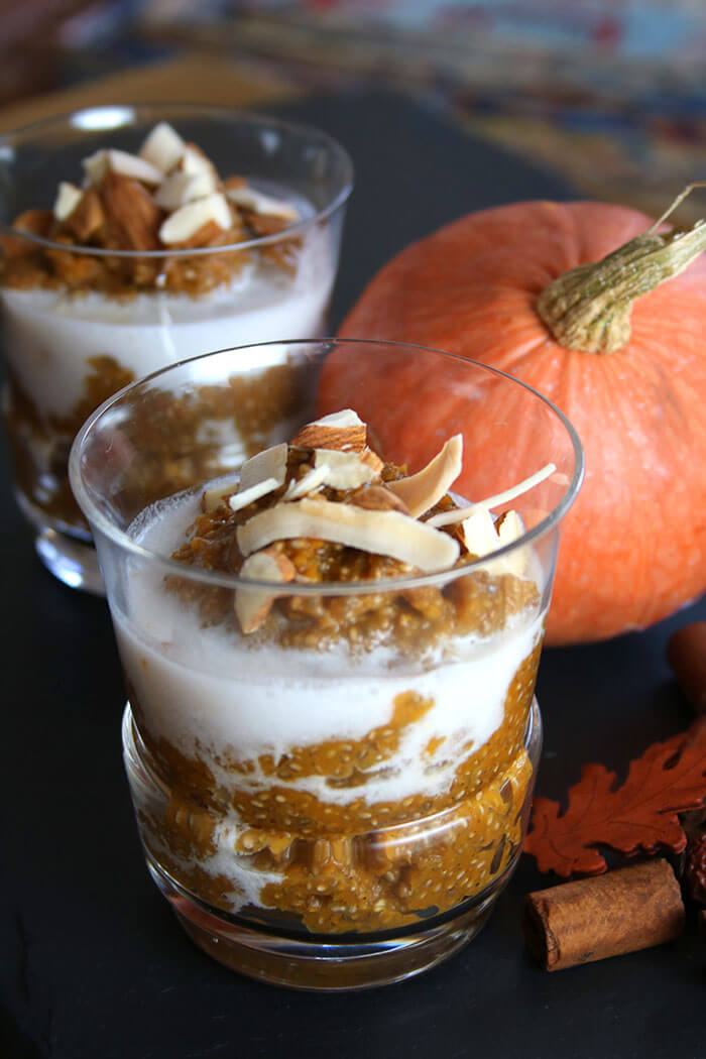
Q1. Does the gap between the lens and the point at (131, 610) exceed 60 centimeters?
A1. no

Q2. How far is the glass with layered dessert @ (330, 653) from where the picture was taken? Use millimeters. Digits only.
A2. 264

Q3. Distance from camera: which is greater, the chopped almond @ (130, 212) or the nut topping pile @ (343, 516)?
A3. chopped almond

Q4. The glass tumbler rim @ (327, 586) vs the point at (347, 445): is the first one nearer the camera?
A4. yes

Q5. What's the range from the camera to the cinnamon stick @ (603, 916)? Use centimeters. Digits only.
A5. 30.3

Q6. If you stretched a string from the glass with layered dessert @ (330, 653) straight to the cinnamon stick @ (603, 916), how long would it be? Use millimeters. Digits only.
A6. 78

